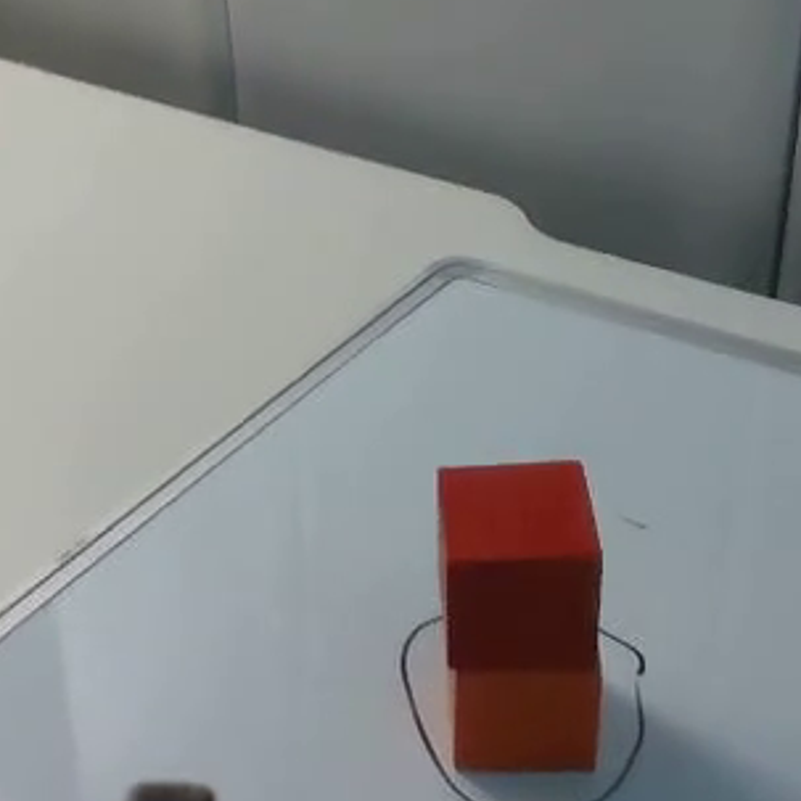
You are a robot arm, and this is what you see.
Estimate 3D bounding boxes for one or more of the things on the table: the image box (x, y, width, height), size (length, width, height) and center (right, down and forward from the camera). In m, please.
- orange cube: [452, 664, 151, 108]; [0.049, 0.007, 0.046]; [0.042, 0.116, 0.555] m

